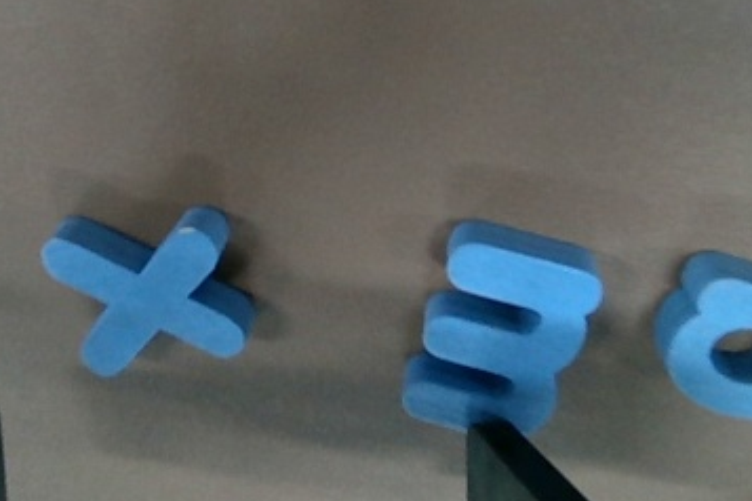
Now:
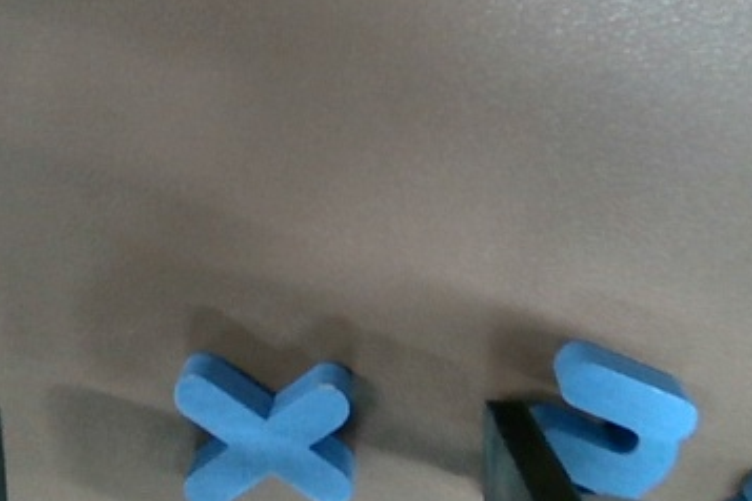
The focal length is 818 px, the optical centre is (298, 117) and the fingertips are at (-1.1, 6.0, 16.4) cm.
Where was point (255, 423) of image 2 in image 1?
[129, 279]
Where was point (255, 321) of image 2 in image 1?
[118, 173]
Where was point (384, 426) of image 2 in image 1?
[273, 266]
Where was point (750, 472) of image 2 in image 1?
[682, 260]
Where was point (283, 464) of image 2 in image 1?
[166, 317]
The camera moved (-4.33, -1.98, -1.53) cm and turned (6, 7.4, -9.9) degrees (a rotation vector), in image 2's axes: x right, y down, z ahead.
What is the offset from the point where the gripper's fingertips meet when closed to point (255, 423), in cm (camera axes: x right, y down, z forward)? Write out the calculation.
In image 1: (129, 279)
Lens distortion: small
With the camera's turn undone = (129, 279) rotated by (-6, -7.4, 9.9) degrees = (-25, 335)
Parallax in x = -25 - 255 = -280 px
Pixels from centre = -25 - 298 = -323 px
Depth = (focal length * move right - pixels from centre * move ahead) / parallax = (818 * (-4.33) - (-323) * (-1.53)) / (-280) = (-3541.94 - 494.19) / (-280) = -4036.13 / (-280) = 14.4 cm
Right of the camera = (x - centre x) * depth / focal length = (255 - 298) * 14.4 / 818 = -0.8 cm
Down from the camera = (y - centre y) * depth / focal length = (423 - 117) * 14.4 / 818 = 5.4 cm
Offset = (right, down, depth) - fingertips = (-0.8, 5.4, 14.4) - (-1.1, 6.0, 16.4) = (0.3, -0.6, -2.0) cm
Between the fingers? yes
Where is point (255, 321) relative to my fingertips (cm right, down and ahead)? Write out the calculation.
In image 1: (118, 173)
Lens distortion: small
With the camera's turn undone = (118, 173) rotated by (-6, -7.4, 9.9) degrees = (-14, 221)
Parallax in x = -14 - 255 = -269 px
Pixels from centre = -14 - 298 = -312 px
Depth = (focal length * move right - pixels from centre * move ahead) / parallax = (818 * (-4.33) - (-312) * (-1.53)) / (-269) = (-3541.94 - 477.36) / (-269) = -4019.3 / (-269) = 14.9 cm
Right of the camera = (x - centre x) * depth / focal length = (255 - 298) * 14.9 / 818 = -0.8 cm
Down from the camera = (y - centre y) * depth / focal length = (321 - 117) * 14.9 / 818 = 3.7 cm
Offset = (right, down, depth) - fingertips = (-0.8, 3.7, 14.9) - (-1.1, 6.0, 16.4) = (0.3, -2.3, -1.5) cm
Between the fingers? no
